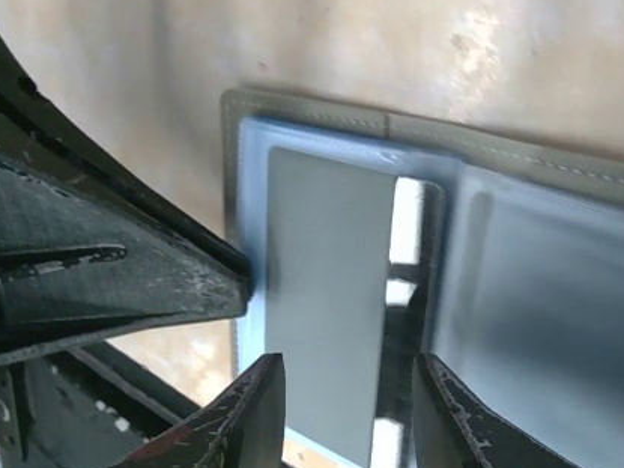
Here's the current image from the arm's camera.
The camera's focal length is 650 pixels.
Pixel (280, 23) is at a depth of 7.3 in.
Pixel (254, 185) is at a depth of 7.6 in.
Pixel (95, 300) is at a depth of 7.2 in.
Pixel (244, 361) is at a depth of 8.4 in.
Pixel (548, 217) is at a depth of 5.4 in.
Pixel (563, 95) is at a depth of 5.3 in.
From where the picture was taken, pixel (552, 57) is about 5.3 in away.
